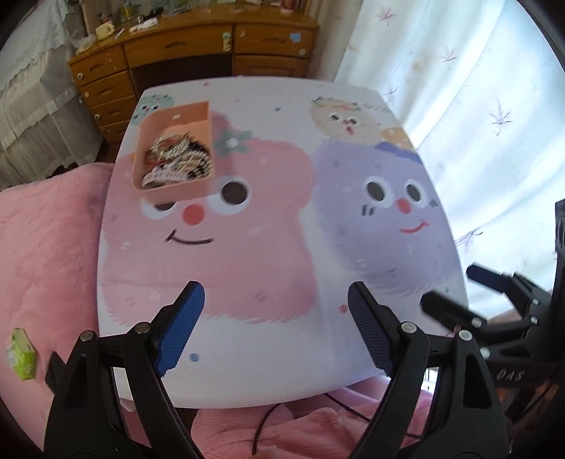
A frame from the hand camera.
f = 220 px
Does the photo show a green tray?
nope
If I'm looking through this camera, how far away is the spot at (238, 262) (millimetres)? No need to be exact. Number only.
297
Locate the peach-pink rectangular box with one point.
(172, 117)
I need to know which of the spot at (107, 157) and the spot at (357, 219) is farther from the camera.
spot at (107, 157)
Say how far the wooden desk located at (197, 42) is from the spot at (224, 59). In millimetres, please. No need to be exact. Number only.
158
